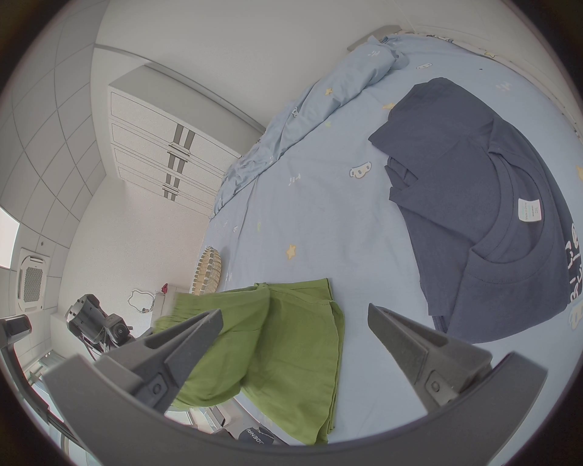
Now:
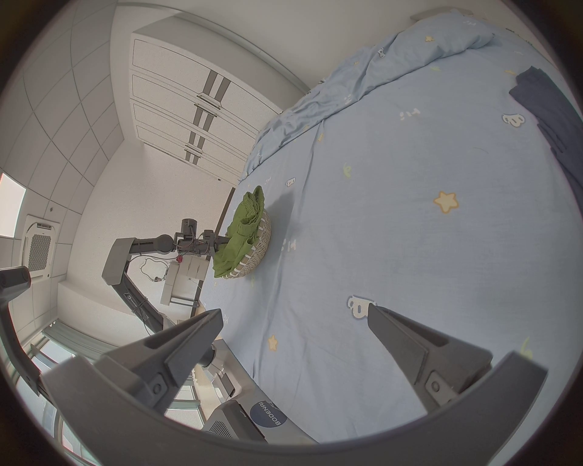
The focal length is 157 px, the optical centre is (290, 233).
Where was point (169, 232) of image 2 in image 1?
[153, 265]
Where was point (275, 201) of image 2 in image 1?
[226, 242]
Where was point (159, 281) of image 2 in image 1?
[147, 312]
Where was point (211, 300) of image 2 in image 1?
hidden
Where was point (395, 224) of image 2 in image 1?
[268, 265]
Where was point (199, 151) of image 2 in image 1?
[176, 190]
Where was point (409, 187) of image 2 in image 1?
[278, 241]
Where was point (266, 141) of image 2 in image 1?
[225, 188]
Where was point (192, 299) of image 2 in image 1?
hidden
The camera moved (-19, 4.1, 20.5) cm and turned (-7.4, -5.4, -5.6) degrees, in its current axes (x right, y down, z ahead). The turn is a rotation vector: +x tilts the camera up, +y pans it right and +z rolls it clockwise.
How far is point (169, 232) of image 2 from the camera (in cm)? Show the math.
Same point in image 1: (153, 265)
Lens distortion: too large to triangulate
Estimated depth: about 222.6 cm
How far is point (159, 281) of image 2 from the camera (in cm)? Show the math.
Same point in image 1: (147, 312)
Lens distortion: too large to triangulate
Estimated depth: about 237.8 cm
